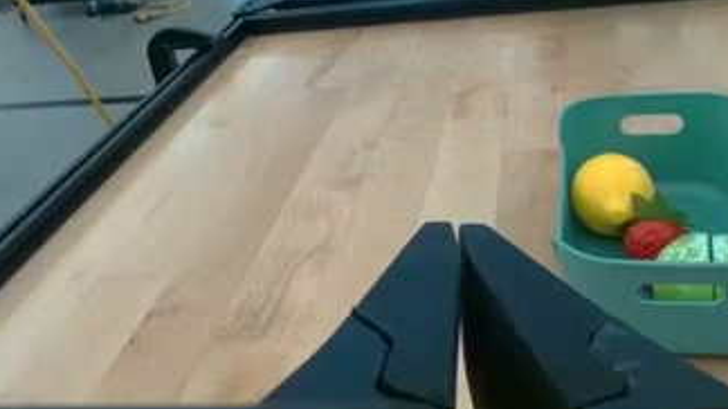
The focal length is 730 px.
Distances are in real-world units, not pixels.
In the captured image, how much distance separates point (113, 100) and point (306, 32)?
2279 mm

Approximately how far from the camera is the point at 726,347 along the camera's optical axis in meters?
0.299

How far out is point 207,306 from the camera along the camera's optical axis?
1.331 ft

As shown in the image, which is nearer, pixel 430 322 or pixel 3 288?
pixel 430 322

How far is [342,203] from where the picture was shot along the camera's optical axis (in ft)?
1.544

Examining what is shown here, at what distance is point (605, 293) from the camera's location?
11.90 inches

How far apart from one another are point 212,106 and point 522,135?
0.284 m

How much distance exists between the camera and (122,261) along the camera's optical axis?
0.458m

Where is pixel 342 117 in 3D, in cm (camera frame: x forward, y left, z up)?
(57.4, 1.6, 6.9)

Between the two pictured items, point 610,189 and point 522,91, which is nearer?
point 610,189

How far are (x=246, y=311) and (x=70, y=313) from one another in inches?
4.17

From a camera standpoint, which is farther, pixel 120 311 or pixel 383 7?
pixel 383 7

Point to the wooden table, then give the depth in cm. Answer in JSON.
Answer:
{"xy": [347, 151], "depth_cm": 52.6}

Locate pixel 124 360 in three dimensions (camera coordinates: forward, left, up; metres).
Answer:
(0.380, 0.120, -0.078)

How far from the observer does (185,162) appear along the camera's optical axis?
0.558 meters

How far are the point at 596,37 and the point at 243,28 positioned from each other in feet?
1.221

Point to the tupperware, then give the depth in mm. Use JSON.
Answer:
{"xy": [681, 313], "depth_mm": 293}

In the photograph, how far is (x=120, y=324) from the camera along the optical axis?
0.406m

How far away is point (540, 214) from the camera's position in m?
0.420
